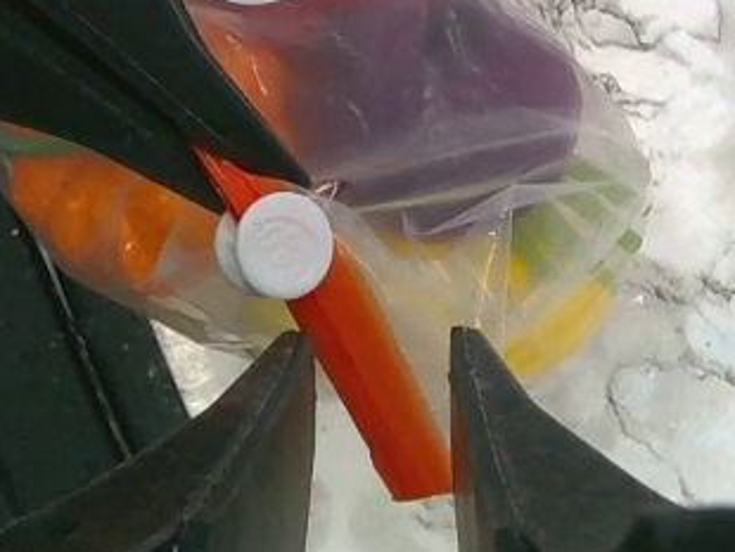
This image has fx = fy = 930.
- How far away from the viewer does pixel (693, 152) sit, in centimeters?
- ~35.6 cm
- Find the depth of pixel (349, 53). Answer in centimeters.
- ~20.3 cm
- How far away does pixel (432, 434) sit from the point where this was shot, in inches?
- ~6.0 in
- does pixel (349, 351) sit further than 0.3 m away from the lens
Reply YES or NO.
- NO
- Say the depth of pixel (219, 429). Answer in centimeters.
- ~10.2 cm
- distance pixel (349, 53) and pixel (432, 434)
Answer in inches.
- ~3.6 in
